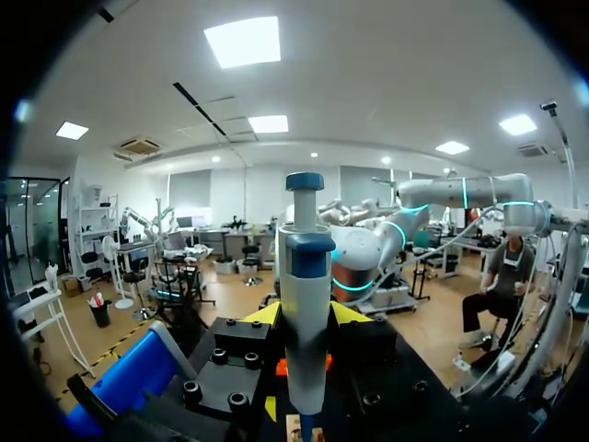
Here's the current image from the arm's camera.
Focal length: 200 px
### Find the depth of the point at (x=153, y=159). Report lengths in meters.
About 3.264 meters

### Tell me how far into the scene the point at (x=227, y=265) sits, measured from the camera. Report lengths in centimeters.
About 349.9 centimeters

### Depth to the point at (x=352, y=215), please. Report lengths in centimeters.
About 174.2 centimeters

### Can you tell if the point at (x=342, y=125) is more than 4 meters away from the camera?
No

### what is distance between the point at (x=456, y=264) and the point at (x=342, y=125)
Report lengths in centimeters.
About 351.3 centimeters

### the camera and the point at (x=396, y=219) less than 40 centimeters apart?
No

